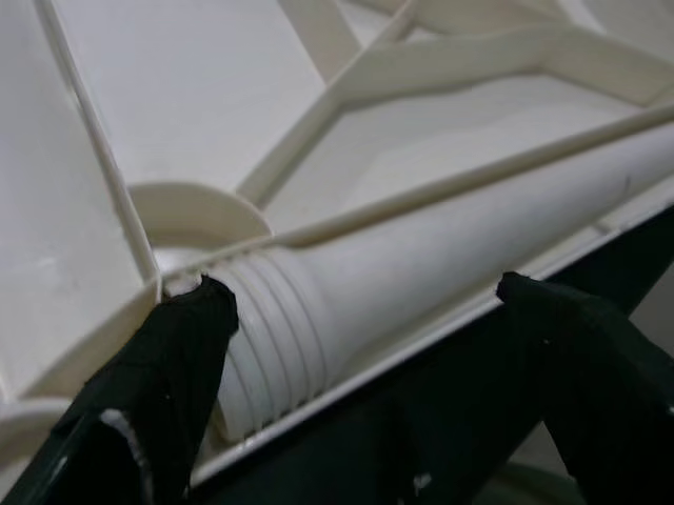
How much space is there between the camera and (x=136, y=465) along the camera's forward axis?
62 millimetres

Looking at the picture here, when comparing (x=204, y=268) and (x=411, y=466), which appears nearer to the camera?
(x=204, y=268)

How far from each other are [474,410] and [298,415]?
3.53 inches

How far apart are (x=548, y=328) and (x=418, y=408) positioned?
0.100 meters

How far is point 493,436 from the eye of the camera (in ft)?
0.578

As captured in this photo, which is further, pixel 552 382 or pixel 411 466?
pixel 411 466

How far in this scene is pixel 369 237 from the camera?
143mm

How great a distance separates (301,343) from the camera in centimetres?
11.2

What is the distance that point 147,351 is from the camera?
6.7 cm

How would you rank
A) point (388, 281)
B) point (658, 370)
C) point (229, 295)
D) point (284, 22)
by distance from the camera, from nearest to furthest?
point (658, 370) → point (229, 295) → point (388, 281) → point (284, 22)

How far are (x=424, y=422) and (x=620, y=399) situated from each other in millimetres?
115

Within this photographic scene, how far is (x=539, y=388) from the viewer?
0.085 metres

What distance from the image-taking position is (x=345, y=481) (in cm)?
15.3

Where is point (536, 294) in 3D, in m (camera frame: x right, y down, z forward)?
(0.040, 0.010, 0.088)

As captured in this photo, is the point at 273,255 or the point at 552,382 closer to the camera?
the point at 552,382

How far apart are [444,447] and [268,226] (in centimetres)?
11.1

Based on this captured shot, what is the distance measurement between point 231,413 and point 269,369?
0.044 feet

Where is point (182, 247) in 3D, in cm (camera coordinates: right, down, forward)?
(-5.6, 0.0, 15.0)

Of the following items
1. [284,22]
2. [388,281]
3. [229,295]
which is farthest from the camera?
[284,22]

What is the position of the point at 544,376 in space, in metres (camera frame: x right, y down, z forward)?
(0.040, 0.025, 0.083)

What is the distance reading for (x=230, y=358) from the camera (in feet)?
0.335

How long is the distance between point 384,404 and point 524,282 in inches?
3.61

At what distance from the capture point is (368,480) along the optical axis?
0.511 ft
